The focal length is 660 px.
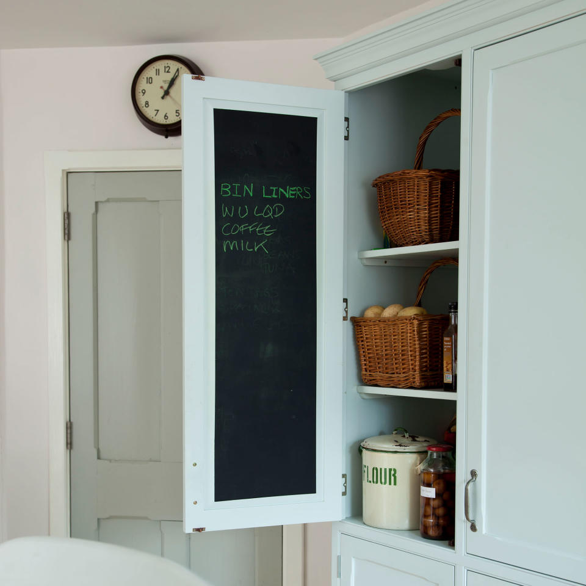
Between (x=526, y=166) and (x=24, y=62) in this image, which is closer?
(x=526, y=166)

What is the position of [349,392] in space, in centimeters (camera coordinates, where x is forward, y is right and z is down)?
(200, 17, 30)

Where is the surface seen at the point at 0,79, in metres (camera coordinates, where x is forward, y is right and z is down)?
(2.88, -1.28, -0.94)

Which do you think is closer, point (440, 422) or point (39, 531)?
point (440, 422)

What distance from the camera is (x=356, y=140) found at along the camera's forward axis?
2043mm

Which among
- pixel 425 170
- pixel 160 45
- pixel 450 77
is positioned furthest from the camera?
pixel 160 45

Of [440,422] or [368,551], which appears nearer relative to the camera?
[368,551]

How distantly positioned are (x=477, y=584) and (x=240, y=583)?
1483mm

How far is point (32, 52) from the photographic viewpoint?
2873 millimetres

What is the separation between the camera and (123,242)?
2.84m

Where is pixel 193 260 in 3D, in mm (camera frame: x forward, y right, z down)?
(1814, -274, -89)

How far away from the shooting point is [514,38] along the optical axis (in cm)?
158

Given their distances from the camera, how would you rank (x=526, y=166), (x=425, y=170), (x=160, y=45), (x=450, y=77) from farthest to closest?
(x=160, y=45) > (x=450, y=77) > (x=425, y=170) > (x=526, y=166)

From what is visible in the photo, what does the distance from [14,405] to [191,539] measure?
96 centimetres

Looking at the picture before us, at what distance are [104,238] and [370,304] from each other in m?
1.36

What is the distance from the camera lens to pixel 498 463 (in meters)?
1.59

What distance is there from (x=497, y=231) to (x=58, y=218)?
194cm

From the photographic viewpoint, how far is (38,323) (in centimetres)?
285

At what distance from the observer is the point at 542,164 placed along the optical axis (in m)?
1.52

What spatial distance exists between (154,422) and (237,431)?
3.50ft

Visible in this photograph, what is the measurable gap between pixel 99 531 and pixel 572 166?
2403mm

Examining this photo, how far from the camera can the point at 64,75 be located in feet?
9.37

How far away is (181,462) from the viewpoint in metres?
2.81
